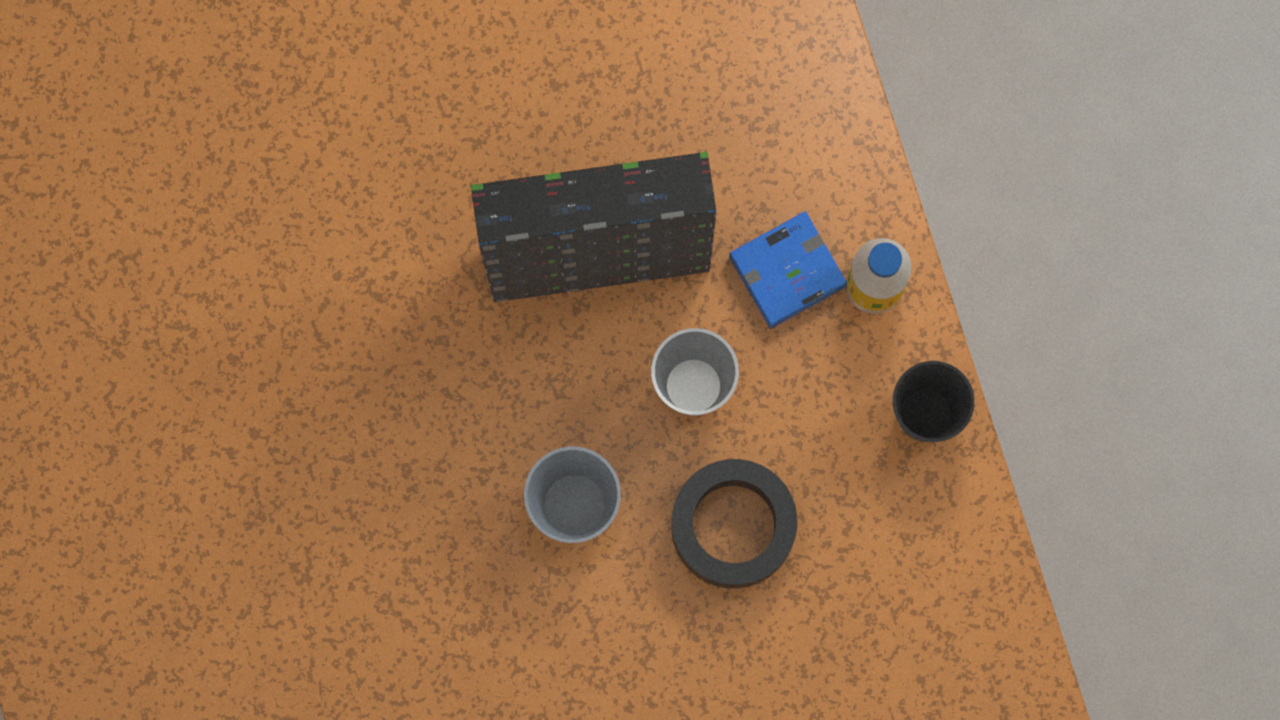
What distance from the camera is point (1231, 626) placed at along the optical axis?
371.2 centimetres

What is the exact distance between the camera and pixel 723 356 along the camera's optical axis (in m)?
2.978

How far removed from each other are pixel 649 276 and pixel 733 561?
27.5 centimetres

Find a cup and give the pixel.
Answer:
(695, 371)

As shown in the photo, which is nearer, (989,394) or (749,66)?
(749,66)

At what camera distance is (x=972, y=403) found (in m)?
2.949

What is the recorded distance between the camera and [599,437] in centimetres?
303.1

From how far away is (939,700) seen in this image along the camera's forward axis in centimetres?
299.3

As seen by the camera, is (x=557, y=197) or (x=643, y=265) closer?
(x=557, y=197)

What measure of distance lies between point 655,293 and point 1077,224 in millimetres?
887

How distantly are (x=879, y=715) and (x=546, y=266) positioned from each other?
51.6cm

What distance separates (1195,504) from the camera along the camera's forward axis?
373.3 cm

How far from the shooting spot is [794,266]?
3.026 metres

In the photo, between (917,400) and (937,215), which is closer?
(917,400)

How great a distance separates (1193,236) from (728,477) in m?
1.012

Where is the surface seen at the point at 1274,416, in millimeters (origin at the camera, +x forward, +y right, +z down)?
(3749, 729, 65)

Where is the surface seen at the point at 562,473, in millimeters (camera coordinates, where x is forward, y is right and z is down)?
(3008, -71, 105)

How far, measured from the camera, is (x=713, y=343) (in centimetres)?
296.9
